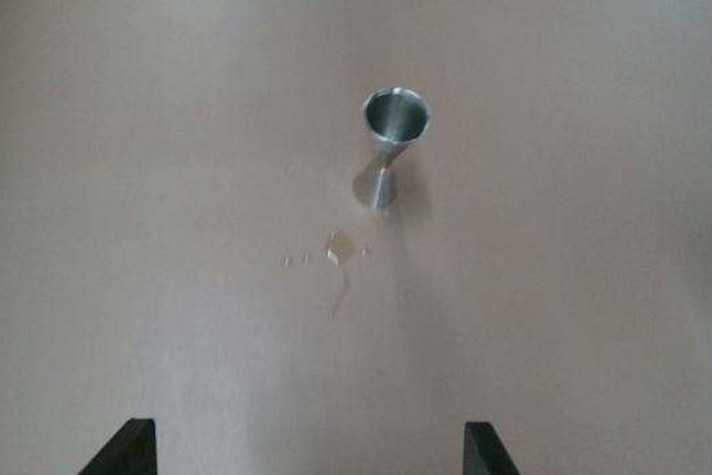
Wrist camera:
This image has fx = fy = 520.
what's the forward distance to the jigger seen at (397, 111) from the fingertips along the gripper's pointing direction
About 24 centimeters.
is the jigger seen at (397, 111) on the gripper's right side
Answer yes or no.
Yes.
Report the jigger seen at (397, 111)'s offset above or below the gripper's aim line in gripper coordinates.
Up by 13 centimeters.
